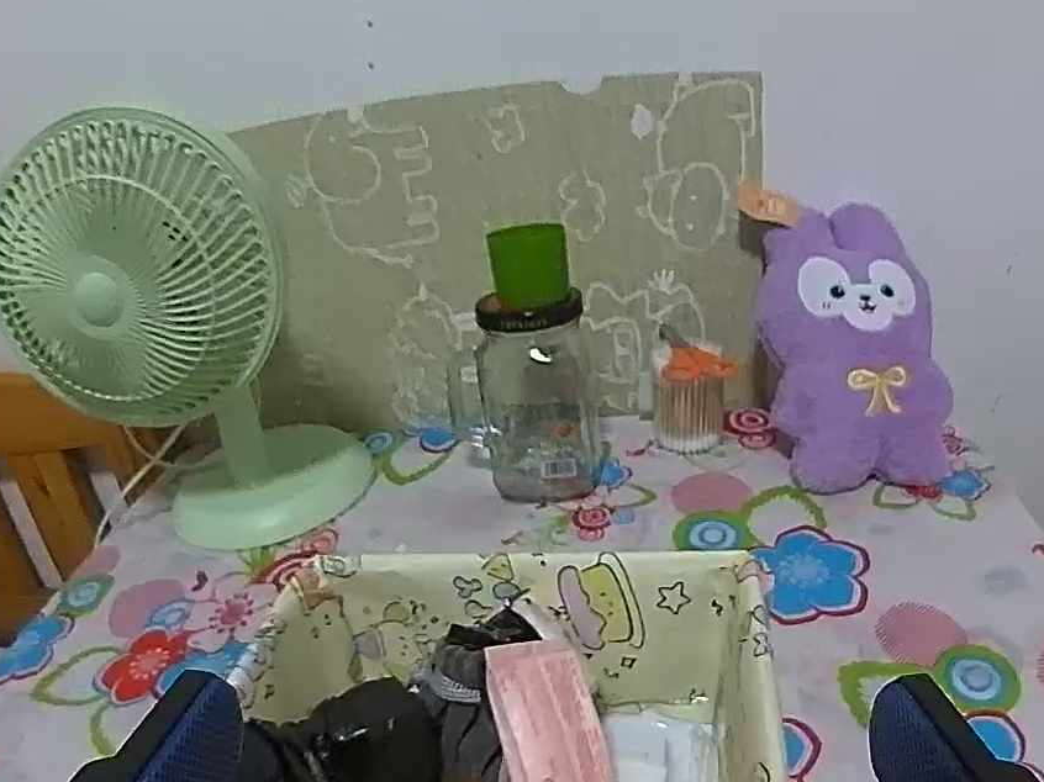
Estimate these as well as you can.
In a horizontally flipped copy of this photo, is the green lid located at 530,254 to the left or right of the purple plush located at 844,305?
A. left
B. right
B
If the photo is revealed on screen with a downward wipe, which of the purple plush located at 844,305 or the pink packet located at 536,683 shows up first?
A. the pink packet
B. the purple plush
B
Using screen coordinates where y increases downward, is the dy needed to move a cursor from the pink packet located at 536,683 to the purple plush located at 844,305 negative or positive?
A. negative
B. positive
A
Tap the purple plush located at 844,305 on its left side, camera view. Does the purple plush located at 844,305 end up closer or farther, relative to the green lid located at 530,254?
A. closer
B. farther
B
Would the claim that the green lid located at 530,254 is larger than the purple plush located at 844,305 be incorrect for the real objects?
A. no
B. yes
B
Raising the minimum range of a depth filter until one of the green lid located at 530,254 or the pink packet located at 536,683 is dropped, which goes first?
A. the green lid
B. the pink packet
B
